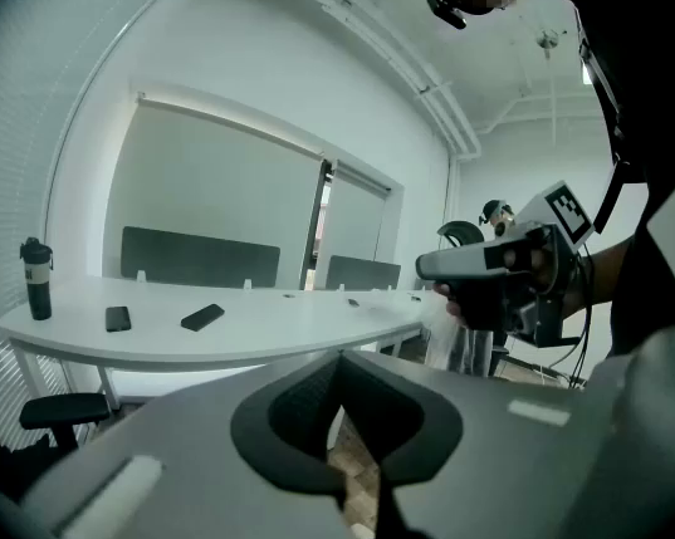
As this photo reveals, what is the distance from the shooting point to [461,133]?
2088mm

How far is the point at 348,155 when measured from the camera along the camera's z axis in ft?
4.440

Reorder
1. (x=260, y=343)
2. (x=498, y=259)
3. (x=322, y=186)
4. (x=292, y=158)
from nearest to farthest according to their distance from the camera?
(x=498, y=259)
(x=260, y=343)
(x=292, y=158)
(x=322, y=186)

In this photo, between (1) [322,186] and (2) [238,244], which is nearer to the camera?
(2) [238,244]

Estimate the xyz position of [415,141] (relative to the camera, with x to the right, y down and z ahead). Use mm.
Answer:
(922, -1528, 1880)

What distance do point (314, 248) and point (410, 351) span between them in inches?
68.78

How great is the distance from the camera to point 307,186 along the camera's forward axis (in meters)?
1.325

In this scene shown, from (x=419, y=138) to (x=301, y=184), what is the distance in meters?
1.735

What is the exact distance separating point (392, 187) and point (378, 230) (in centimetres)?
50.4

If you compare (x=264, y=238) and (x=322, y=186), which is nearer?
(x=264, y=238)

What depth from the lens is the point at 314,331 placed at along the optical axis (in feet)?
2.222

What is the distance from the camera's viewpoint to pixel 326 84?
3.578ft

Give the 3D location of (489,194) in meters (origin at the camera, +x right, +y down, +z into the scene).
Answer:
(2.279, -1.119, 2.242)

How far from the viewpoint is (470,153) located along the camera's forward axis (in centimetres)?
231.8

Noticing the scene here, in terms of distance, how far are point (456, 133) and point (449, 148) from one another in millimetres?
461

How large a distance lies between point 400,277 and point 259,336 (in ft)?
5.446

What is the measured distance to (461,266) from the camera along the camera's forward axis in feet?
0.466

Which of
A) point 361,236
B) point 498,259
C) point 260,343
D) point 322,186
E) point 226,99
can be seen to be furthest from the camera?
point 361,236

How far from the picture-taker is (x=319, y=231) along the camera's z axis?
152.8cm

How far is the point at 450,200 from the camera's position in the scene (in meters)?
2.505

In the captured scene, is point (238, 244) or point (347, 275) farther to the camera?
point (347, 275)

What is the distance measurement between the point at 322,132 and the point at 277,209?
0.635m

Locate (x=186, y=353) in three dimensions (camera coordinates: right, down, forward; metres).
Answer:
(-0.356, 0.201, 0.365)
